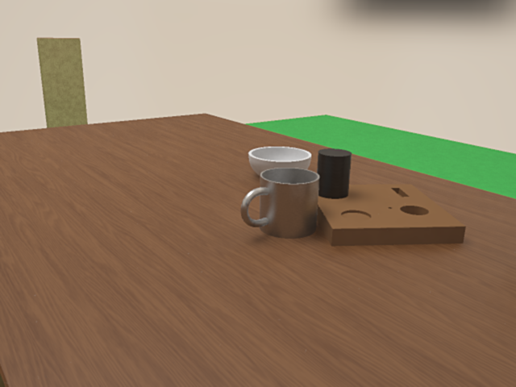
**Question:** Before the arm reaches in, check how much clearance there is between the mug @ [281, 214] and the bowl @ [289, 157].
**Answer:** 6 inches

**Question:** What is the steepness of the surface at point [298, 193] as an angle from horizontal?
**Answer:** 90 deg

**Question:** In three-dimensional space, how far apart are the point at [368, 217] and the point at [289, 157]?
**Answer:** 13 inches

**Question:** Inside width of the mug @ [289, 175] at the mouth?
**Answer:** 3 inches

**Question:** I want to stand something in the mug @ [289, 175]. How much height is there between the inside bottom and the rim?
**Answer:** 3 inches

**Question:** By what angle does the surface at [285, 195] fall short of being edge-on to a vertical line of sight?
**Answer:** 0 deg

